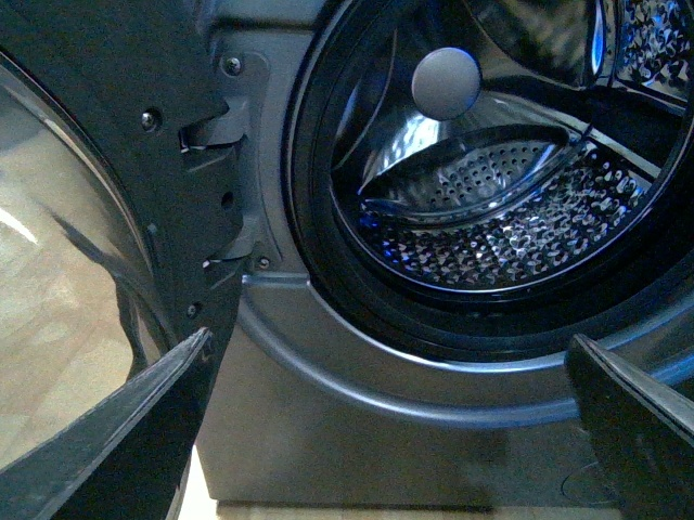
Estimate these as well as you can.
Question: From the camera's point of view, is the open door at [131, 163] or the porthole at [488, 217] farther away?
Answer: The porthole

Question: From the camera's point of view, is the surface at [156, 473] or the surface at [254, 143] farther away?
Answer: The surface at [254, 143]

Question: From the camera's point of view, is the surface at [367, 376] or the surface at [474, 25] farther away?
Answer: The surface at [474, 25]

Question: From the camera's point of view, is the surface at [229, 151] or the surface at [637, 378] farther away?
Answer: The surface at [229, 151]

Question: The open door at [131, 163] and the porthole at [488, 217]: distance?
Answer: 59.2 cm

